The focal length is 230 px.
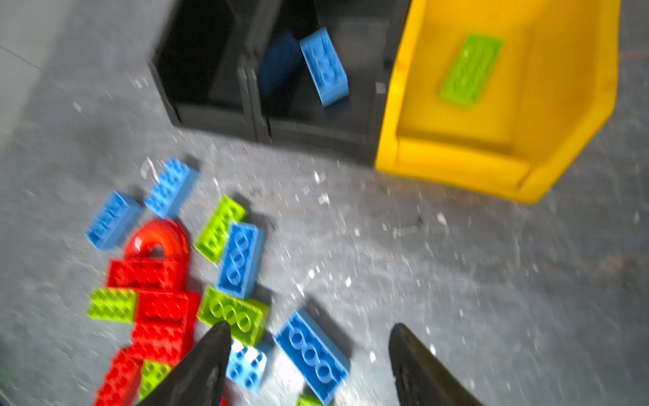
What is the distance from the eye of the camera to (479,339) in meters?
0.185

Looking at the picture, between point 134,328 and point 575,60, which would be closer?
point 575,60

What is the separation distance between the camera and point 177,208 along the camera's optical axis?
11.14 inches

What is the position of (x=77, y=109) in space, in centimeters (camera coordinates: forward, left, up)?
(38.0, 39.1, 14.8)

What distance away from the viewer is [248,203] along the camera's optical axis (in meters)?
0.264

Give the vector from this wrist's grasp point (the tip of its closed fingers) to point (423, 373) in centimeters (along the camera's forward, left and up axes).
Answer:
(-2.9, -3.4, 0.5)

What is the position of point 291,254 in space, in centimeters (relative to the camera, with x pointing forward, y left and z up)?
(24.0, 2.1, -5.1)

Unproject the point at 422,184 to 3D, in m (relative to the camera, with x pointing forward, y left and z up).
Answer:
(0.219, -0.108, 0.016)

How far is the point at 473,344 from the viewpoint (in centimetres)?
18.5

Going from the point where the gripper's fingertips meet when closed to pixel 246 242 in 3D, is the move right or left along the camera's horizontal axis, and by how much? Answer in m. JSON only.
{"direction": "left", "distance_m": 0.064}

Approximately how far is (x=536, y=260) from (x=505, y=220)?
3.5 cm

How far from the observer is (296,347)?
0.203m

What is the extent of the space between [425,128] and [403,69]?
0.082 meters

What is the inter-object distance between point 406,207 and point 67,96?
0.572 metres

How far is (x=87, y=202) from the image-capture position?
0.332m

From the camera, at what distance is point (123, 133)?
13.37 inches

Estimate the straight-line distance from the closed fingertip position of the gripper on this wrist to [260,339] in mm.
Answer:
159

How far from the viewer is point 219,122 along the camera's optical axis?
247 mm

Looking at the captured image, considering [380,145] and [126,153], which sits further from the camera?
[126,153]

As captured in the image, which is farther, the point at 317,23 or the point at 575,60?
the point at 317,23

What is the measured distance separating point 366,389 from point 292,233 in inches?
5.83

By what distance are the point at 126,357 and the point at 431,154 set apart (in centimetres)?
36.0

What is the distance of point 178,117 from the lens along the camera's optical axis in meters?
0.265

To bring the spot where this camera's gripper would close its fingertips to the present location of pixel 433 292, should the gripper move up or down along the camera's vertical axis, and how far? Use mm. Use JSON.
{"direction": "down", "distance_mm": 23}

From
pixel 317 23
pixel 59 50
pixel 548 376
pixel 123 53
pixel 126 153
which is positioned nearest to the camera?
pixel 548 376

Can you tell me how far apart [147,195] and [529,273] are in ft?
1.380

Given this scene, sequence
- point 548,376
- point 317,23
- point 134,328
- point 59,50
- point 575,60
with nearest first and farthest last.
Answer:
1. point 575,60
2. point 548,376
3. point 134,328
4. point 317,23
5. point 59,50
